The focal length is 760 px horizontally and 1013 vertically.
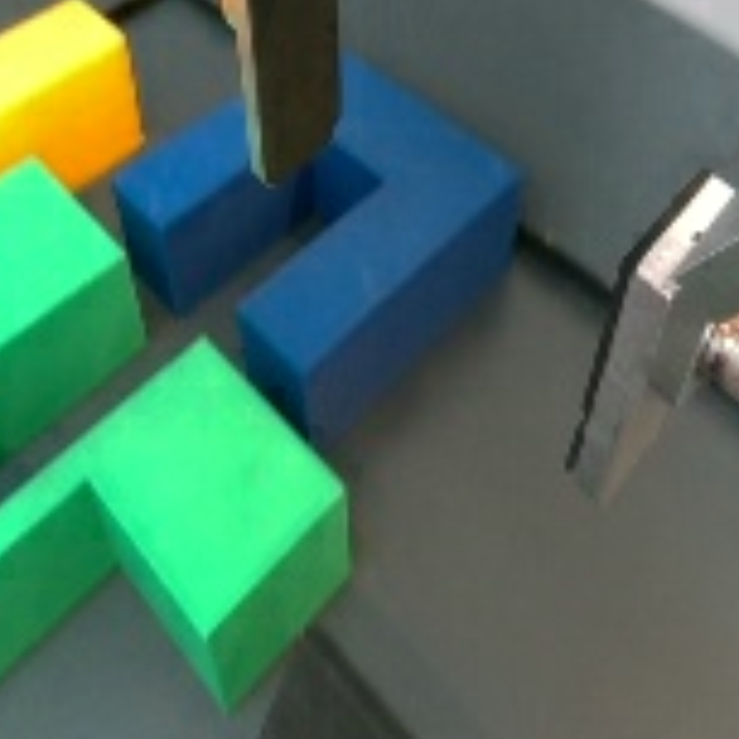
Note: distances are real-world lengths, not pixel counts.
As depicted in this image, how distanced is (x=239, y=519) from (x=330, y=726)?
0.158 ft

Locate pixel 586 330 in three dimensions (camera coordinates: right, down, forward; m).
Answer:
(0.075, -0.010, 0.262)

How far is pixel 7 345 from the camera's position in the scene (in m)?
0.22

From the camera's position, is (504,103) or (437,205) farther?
(504,103)

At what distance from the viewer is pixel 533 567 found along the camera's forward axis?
0.695 feet

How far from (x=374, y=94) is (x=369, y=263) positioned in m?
0.07

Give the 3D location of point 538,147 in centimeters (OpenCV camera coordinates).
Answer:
(6.2, -6.1, 27.9)

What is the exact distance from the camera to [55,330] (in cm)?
23.3

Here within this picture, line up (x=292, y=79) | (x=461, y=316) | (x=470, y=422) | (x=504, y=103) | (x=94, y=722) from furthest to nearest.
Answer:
(x=504, y=103) > (x=461, y=316) > (x=470, y=422) > (x=94, y=722) > (x=292, y=79)

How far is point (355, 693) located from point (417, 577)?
0.06m

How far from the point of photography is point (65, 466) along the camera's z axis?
0.646 ft

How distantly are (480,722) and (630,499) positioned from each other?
72mm

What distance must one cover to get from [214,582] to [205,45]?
0.25 meters

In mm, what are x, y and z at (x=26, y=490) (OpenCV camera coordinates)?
(-87, 23, 193)

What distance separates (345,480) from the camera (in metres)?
0.23

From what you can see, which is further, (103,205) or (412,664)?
(103,205)

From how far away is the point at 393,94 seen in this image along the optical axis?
0.940 ft

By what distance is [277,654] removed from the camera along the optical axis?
0.20m

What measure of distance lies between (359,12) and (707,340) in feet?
0.81

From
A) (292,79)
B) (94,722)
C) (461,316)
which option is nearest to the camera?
(292,79)

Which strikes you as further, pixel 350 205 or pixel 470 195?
pixel 350 205

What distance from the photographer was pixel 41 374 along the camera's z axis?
0.23 meters

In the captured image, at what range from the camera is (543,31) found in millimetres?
282
